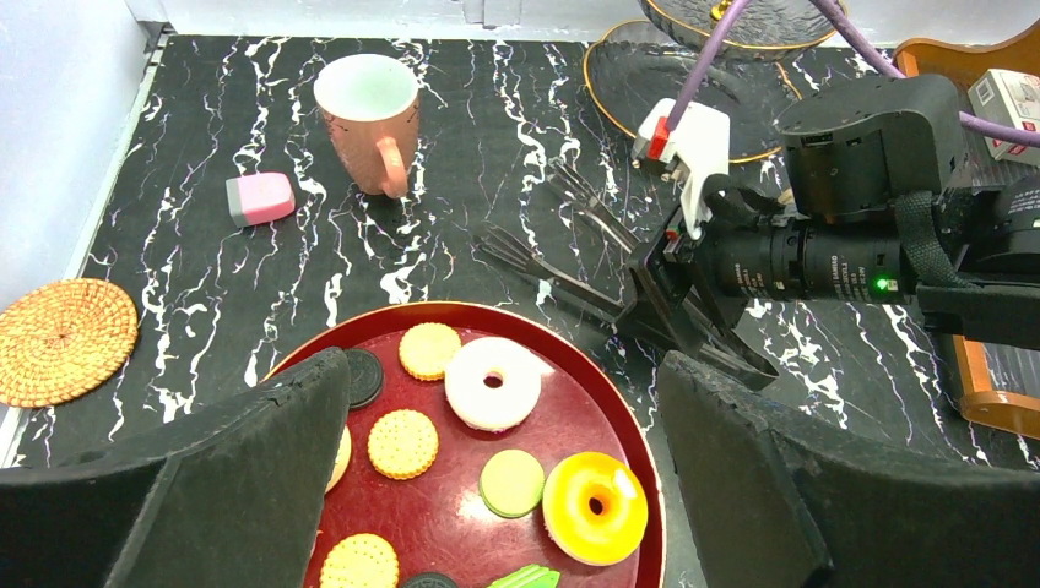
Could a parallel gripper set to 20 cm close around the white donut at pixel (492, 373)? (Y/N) Y
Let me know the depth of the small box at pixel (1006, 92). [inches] 23 in
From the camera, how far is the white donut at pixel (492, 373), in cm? 39 cm
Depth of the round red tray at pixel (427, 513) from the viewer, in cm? 36 cm
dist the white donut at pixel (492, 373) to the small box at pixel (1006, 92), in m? 0.66 m
